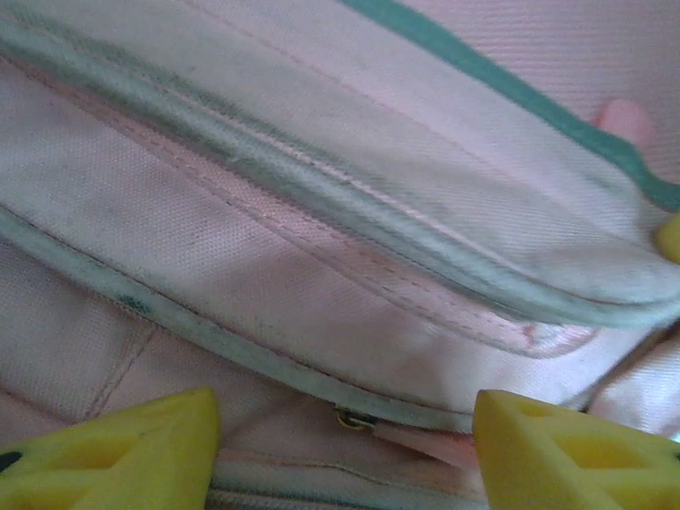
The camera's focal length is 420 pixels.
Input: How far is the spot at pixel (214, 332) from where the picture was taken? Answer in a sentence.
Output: Seen from the camera, the spot at pixel (214, 332) lies at a depth of 9.3 cm.
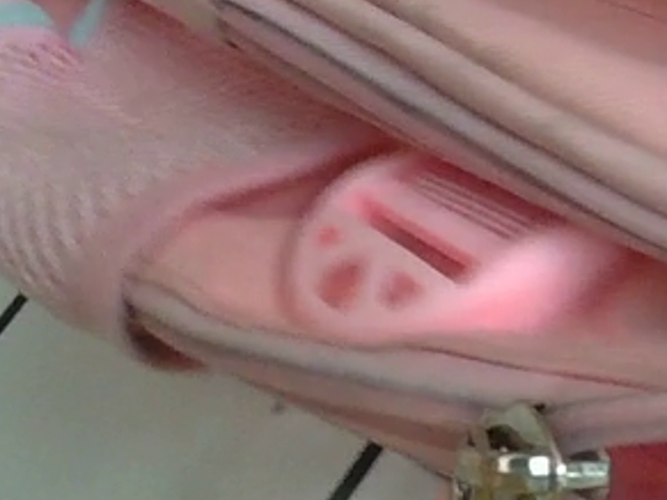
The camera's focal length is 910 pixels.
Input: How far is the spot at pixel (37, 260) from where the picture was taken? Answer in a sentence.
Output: Seen from the camera, the spot at pixel (37, 260) lies at a depth of 13.0 cm.
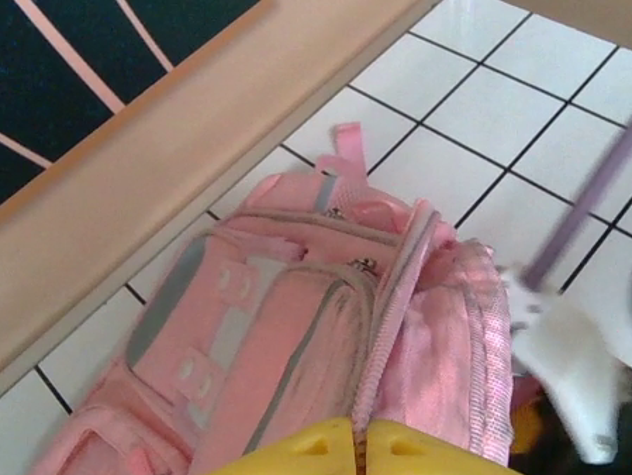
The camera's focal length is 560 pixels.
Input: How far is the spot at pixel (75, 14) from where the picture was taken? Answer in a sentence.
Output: Seen from the camera, the spot at pixel (75, 14) lies at a depth of 40.5 cm.
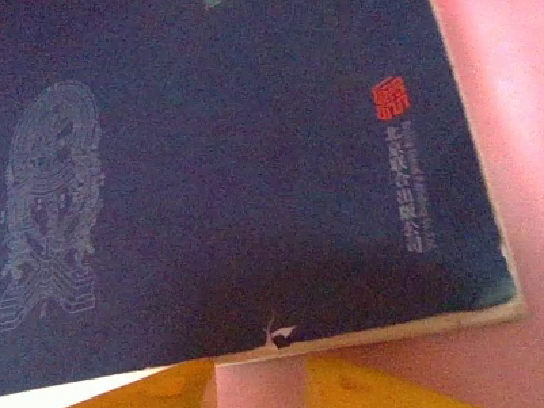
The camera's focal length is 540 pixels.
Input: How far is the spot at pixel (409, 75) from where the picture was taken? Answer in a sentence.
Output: Seen from the camera, the spot at pixel (409, 75) lies at a depth of 9.6 cm.
